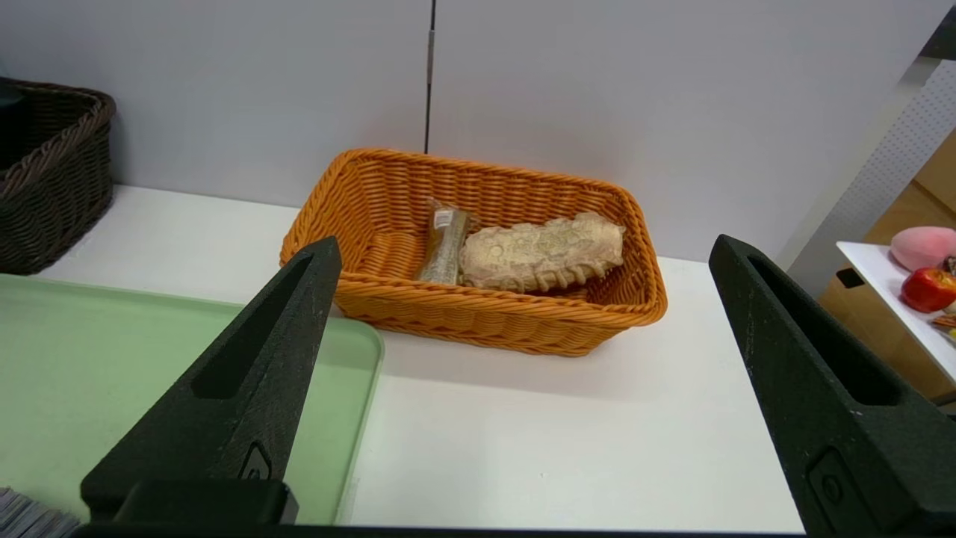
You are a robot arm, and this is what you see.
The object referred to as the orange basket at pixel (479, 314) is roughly 29.5 centimetres long.
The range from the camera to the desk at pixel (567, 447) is 36.5 centimetres.
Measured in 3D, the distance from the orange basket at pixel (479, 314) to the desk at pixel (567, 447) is 12.1 centimetres.
